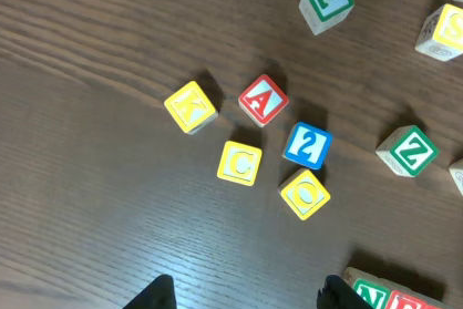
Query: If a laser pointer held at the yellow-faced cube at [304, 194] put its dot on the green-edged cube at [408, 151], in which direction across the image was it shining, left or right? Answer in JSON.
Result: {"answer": "right"}
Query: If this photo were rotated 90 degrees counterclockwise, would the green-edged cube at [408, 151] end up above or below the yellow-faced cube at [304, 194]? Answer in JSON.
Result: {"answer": "above"}
